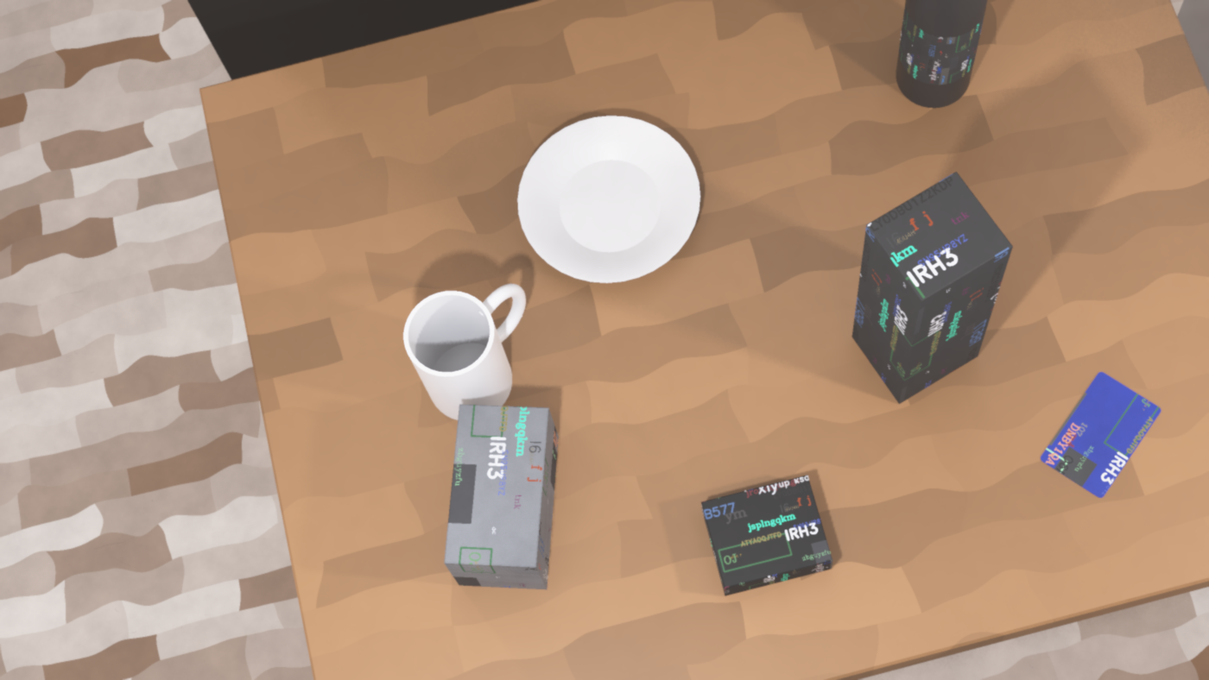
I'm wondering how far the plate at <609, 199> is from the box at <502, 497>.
About 0.28 m.

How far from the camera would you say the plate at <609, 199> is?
About 1.51 m.

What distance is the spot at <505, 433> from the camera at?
About 1.37 m.

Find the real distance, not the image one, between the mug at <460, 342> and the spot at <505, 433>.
About 0.12 m.

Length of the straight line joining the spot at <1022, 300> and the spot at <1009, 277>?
About 0.02 m.

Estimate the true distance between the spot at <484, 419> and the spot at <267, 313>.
About 0.23 m.

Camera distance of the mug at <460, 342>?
About 1.47 m.

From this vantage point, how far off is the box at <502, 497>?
About 1.36 m.

